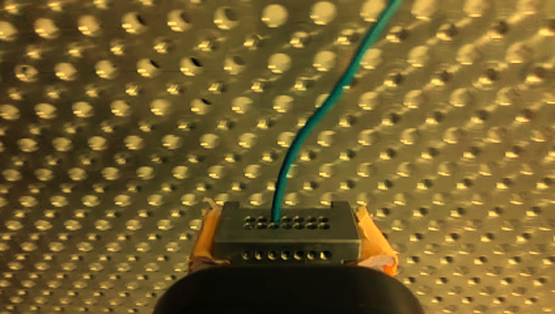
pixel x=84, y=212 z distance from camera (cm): 24
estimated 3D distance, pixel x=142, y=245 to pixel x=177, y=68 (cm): 13
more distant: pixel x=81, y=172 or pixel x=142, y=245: pixel x=142, y=245
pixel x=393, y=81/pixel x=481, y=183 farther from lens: pixel x=481, y=183
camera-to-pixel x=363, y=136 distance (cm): 19
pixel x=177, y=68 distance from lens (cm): 18
